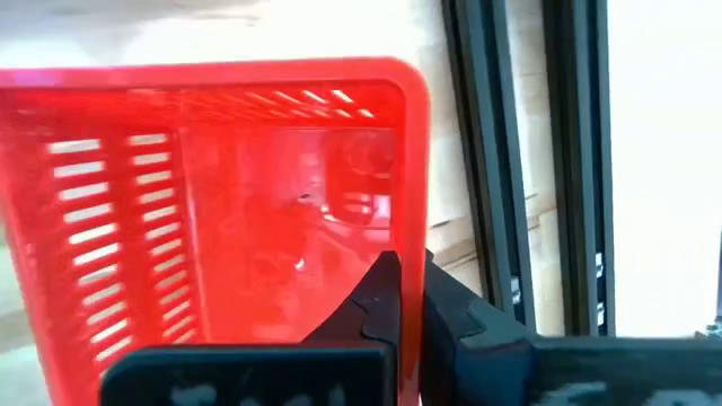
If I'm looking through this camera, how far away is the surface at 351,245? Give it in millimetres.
172
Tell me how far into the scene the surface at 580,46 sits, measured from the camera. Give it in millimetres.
174
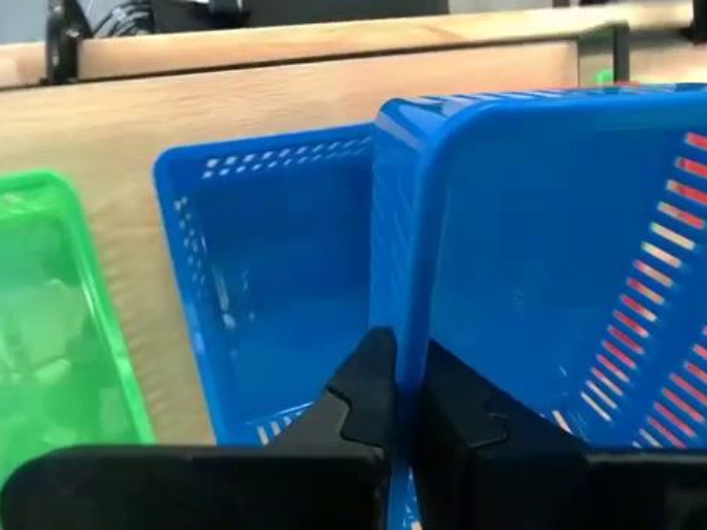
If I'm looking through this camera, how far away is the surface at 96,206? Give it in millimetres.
203
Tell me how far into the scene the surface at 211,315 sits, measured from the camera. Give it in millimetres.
223
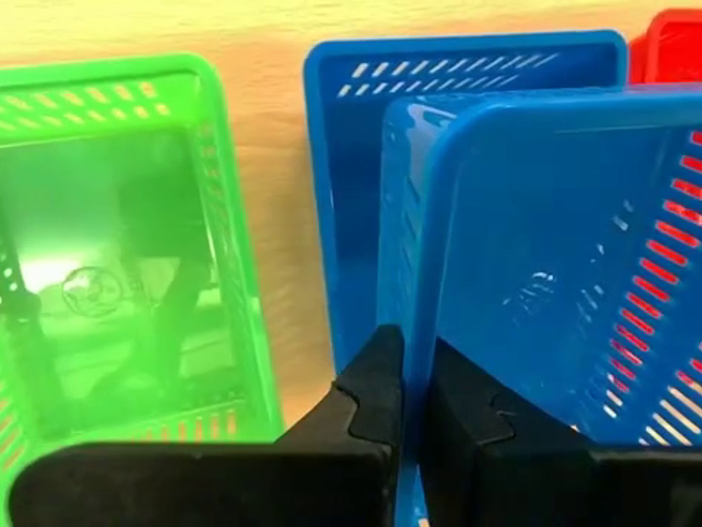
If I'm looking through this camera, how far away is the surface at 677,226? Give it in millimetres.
154
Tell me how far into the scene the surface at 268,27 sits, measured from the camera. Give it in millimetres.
182
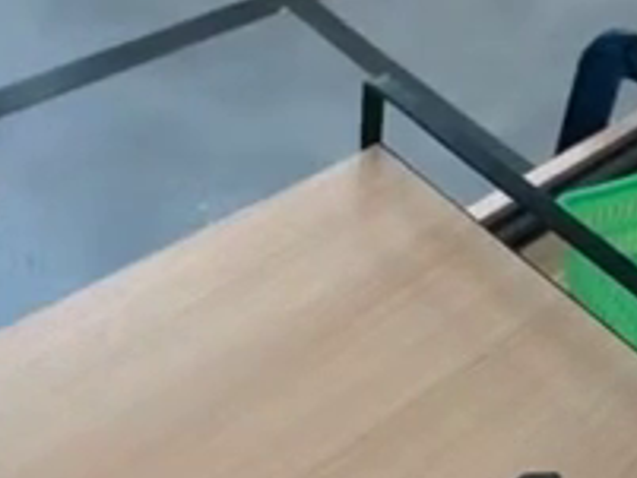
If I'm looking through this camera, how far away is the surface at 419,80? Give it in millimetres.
2127
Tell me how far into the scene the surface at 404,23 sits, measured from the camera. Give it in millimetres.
2276
